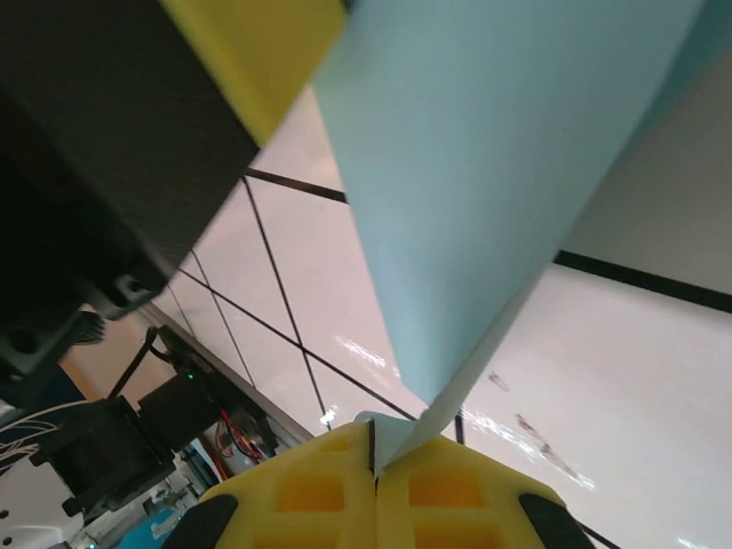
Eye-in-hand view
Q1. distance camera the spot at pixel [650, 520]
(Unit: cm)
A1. 12.3 centimeters

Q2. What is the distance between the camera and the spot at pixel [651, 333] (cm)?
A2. 9.4 centimeters

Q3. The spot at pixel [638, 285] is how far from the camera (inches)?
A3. 3.6 inches

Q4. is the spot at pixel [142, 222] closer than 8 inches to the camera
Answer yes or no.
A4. Yes

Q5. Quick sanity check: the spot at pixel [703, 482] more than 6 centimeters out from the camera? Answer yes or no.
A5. Yes

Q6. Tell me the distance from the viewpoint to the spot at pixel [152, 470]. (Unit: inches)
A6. 15.1 inches

